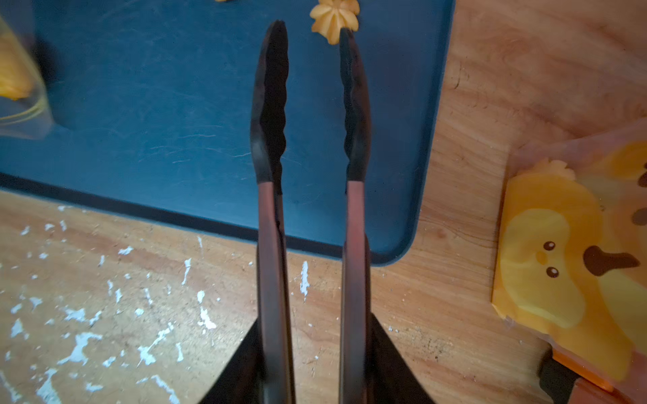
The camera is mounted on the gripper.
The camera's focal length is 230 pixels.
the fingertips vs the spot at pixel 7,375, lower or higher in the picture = higher
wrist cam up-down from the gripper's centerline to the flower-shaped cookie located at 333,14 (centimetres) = 13.2 up
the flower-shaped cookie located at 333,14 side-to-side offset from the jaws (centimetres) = 1.3 right
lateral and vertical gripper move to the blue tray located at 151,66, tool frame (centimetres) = 14.3 left and 9.5 up
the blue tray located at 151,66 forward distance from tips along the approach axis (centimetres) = 15.7
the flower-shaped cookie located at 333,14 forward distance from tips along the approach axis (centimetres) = 18.0
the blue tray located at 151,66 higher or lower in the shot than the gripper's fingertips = higher
